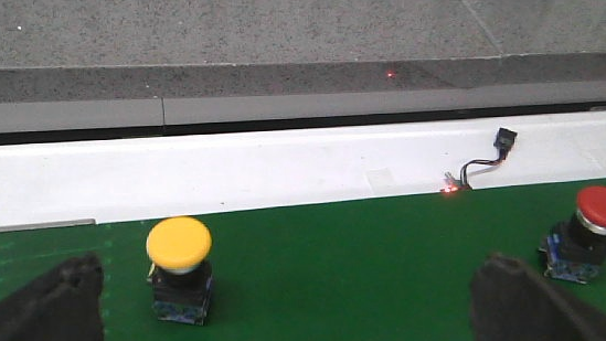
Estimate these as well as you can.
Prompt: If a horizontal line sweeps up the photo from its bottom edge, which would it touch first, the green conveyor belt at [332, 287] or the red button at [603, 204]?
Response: the green conveyor belt

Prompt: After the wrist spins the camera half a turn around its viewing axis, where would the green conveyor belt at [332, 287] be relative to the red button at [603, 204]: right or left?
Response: right

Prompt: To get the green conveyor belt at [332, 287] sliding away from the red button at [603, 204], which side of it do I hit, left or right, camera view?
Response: right

